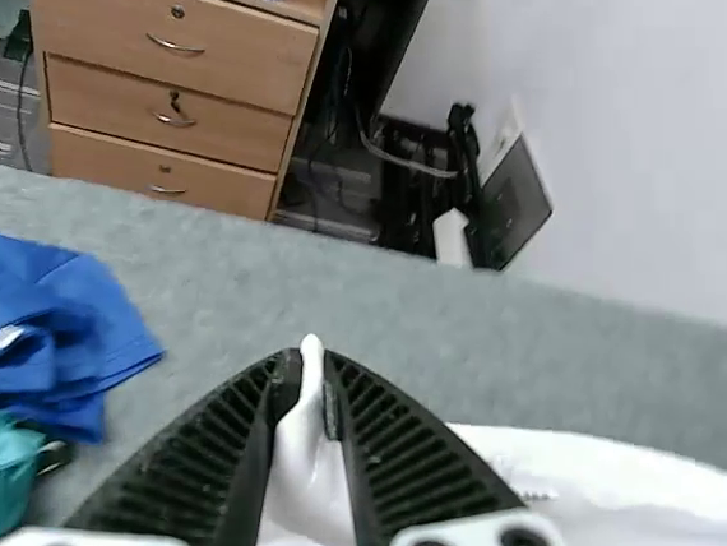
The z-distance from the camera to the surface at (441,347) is 52.6 centimetres.
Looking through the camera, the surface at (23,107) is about 142.8 centimetres away.
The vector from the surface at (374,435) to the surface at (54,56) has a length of 122.4 centimetres.
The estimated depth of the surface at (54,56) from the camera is 107.7 centimetres.
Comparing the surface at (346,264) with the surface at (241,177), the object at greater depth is the surface at (241,177).
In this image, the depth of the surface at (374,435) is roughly 10.0 centimetres.
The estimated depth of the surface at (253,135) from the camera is 123.9 centimetres.
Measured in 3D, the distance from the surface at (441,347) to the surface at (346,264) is 12.1 centimetres.
